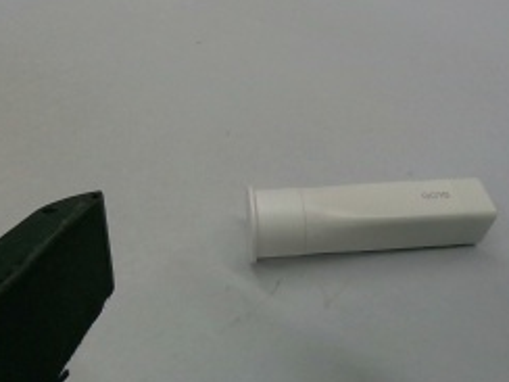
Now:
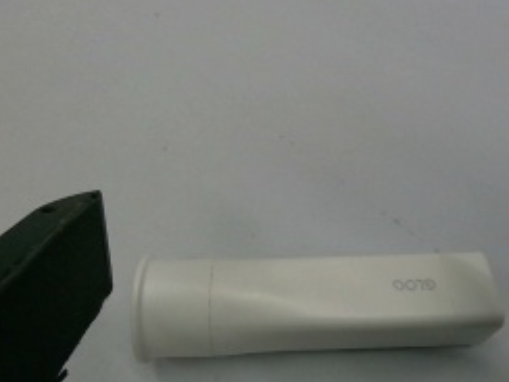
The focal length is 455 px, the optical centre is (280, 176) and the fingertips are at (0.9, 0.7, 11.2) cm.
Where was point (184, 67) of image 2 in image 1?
[229, 79]
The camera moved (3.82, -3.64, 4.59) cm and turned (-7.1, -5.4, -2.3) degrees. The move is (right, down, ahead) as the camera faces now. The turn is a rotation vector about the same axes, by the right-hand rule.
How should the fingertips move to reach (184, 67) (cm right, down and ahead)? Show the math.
In image 1: (229, 79)
Lens distortion: small
With the camera's turn undone = (229, 79) rotated by (7.1, 5.4, 2.3) degrees = (276, 18)
Parallax in x = 276 - 184 = 92 px
Pixels from centre = 276 - 280 = -4 px
Depth = (focal length * move right - pixels from centre * move ahead) / parallax = (455 * 3.82 - (-4) * 4.59) / 92 = (1738.1 - (-18.36)) / 92 = 1756.46 / 92 = 19.1 cm
Right of the camera = (x - centre x) * depth / focal length = (184 - 280) * 19.1 / 455 = -4.0 cm
Down from the camera = (y - centre y) * depth / focal length = (67 - 176) * 19.1 / 455 = -4.6 cm
From the fingertips = (right, down, depth) - fingertips = (-4.0, -4.6, 19.1) - (0.9, 0.7, 11.2) = (-4.9, -5.3, 7.9) cm
If I closed now, would that point be between the fingertips? no
